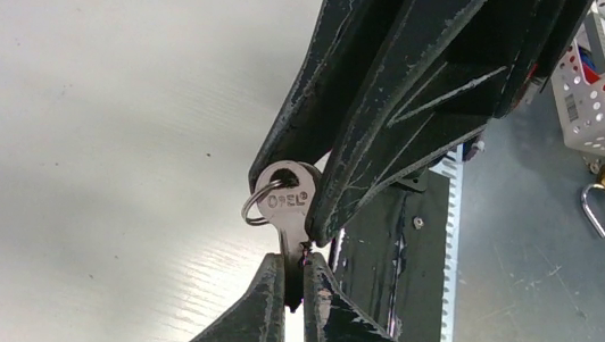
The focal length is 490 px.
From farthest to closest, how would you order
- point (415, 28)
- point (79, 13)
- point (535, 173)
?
point (535, 173), point (79, 13), point (415, 28)

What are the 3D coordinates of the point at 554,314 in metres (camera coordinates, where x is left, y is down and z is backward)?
(-0.258, 0.147, -0.492)

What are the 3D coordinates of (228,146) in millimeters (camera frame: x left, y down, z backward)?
(61, -20, -408)

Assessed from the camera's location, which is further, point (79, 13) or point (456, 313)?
point (456, 313)

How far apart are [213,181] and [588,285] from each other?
42.6 centimetres

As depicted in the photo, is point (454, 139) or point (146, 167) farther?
point (146, 167)

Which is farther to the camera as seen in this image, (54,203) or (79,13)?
(79,13)

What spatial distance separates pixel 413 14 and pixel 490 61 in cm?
4.2

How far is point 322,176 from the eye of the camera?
5.25 inches

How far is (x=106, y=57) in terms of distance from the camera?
0.39m

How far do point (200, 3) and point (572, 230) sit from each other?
464mm

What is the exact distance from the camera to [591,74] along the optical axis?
0.58 meters

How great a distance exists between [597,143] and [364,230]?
34.8 cm

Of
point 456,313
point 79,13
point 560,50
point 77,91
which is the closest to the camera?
point 560,50

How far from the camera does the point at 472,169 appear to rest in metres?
0.52

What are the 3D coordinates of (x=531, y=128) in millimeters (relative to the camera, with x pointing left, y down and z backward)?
(-272, -49, -585)

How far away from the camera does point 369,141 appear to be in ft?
0.43

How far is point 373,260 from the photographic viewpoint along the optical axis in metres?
0.42

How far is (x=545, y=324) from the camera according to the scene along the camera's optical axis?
0.48m

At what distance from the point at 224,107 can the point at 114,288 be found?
17.2cm

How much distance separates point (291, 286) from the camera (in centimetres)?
11.2

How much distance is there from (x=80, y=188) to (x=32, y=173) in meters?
0.03

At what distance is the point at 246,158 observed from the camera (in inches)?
16.18
